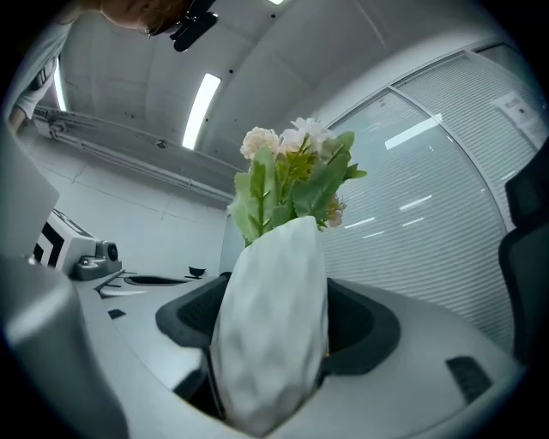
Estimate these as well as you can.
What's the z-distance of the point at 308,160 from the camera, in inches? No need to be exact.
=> 4 in.
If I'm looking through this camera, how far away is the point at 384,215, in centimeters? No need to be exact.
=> About 58 cm.
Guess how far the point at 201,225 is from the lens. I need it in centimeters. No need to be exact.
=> 259 cm.
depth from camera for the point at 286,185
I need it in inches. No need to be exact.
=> Looks like 4 in.
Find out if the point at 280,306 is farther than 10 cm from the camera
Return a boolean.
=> false
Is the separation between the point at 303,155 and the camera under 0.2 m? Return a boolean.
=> true
